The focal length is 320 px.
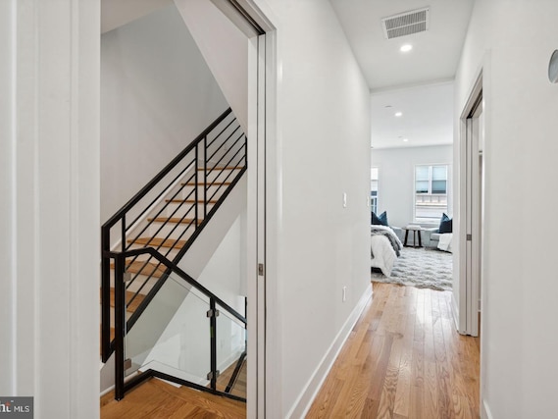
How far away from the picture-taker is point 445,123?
20.6 ft

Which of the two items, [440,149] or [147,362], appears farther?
[440,149]

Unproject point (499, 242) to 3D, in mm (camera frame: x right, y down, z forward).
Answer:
(1028, 156, 1478)

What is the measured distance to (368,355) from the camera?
250cm

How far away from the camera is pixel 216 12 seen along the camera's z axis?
6.74 ft

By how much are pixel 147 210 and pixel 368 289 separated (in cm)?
278

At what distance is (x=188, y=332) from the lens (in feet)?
8.14

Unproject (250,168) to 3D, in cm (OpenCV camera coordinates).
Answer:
(-14, -20, 154)

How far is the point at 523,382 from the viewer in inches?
46.6

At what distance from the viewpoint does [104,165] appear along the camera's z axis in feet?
9.95

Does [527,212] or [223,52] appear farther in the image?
[223,52]

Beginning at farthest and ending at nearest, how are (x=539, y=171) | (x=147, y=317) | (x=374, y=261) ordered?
(x=374, y=261) → (x=147, y=317) → (x=539, y=171)

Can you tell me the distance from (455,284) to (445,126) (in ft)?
14.2

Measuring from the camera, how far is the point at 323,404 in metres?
1.91

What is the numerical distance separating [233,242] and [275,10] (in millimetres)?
3256

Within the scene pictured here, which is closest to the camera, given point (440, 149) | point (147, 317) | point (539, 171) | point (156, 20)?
point (539, 171)

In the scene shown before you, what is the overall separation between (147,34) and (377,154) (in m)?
7.34

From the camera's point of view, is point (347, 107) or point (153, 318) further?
point (347, 107)

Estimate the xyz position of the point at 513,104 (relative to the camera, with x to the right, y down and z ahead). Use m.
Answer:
(0.95, -0.43, 1.29)

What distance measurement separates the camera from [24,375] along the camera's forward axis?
0.55 meters

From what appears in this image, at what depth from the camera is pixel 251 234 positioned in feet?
5.03

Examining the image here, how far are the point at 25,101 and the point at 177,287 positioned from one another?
2.02 m

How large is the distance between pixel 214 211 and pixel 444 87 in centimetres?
362
